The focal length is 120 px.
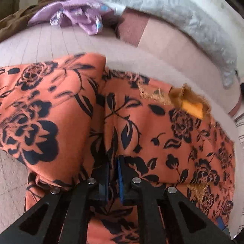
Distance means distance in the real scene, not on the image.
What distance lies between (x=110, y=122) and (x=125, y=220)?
0.338 ft

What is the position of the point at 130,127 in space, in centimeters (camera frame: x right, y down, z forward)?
(1.0, 0.6, 12.6)

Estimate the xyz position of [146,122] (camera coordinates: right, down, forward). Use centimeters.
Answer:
(3.0, 0.1, 13.8)

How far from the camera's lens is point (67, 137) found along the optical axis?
0.076 m

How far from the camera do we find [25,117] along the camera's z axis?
0.251ft

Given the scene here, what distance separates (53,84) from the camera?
0.105 m

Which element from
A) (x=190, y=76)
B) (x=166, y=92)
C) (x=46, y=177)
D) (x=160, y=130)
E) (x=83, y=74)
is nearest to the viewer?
(x=46, y=177)

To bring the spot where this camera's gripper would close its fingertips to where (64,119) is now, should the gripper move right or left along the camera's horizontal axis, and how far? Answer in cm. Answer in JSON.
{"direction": "left", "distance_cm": 3.1}

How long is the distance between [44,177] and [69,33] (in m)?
0.313

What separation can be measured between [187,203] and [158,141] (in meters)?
0.090

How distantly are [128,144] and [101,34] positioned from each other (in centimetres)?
31.8

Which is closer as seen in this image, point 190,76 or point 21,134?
point 21,134

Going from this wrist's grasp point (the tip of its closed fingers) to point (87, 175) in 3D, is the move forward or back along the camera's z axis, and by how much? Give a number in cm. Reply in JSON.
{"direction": "back", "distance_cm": 4.1}

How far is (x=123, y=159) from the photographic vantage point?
0.101 meters

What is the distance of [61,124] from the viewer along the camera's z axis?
3.05 inches

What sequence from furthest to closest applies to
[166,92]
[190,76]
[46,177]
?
[190,76] → [166,92] → [46,177]

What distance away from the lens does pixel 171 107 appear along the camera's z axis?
0.579ft

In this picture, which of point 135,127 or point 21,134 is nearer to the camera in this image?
point 21,134

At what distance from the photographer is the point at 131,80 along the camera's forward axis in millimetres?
176

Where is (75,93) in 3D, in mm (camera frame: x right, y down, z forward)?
(-42, -26, 96)

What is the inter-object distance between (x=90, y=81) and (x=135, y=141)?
7.9 centimetres

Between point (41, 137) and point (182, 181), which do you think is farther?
point (182, 181)

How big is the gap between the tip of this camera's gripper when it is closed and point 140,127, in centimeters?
4.8

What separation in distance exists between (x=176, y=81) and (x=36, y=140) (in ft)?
0.984

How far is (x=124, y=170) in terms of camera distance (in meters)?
0.087

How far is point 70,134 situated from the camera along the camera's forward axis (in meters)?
0.078

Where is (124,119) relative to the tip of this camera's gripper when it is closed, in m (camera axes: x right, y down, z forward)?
(0.015, -0.044, 0.001)
